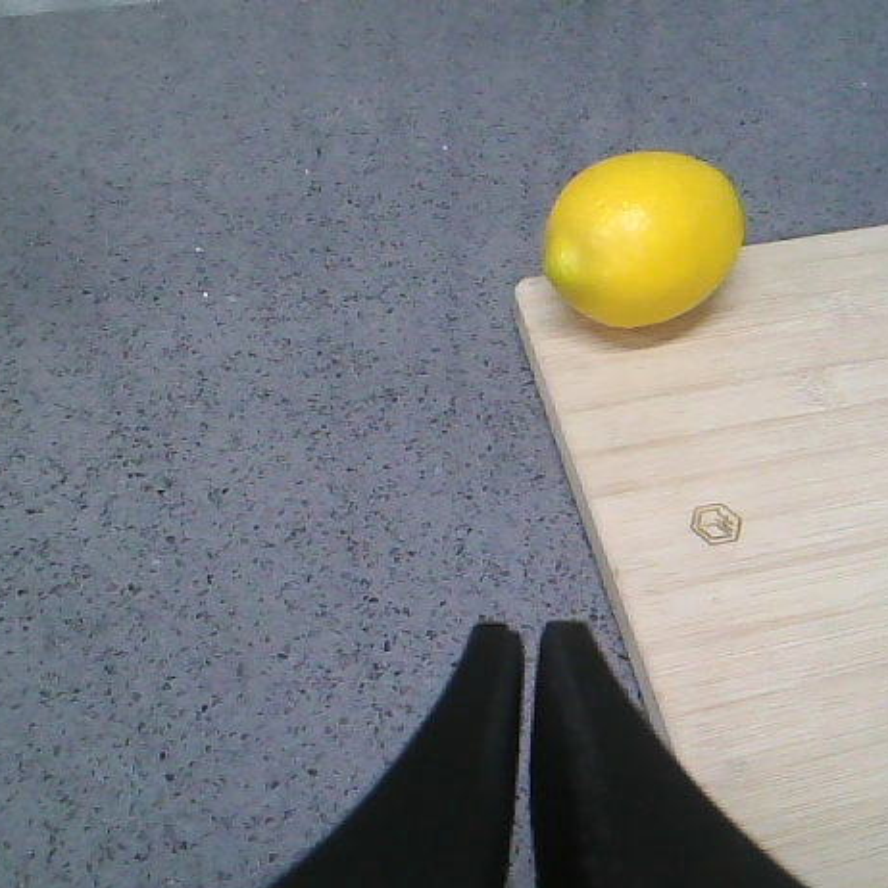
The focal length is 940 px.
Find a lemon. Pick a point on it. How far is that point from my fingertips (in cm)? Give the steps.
Where the fingertips would meet: at (528, 692), depth ≈ 11.6 cm
Lemon: at (642, 239), depth ≈ 33.6 cm
Forward = object depth − fingertip depth = 33.6 − 11.6 = 22.0 cm
Right of the fingertips ≈ 4.0 cm
Down from the fingertips ≈ -9.8 cm
Straight-line distance = √(forward² + right² + down²) = √(22.0² + 4.0² + (-9.8)²) = 24.4 cm
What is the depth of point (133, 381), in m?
0.386
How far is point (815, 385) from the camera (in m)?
0.364
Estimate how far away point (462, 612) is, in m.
0.319
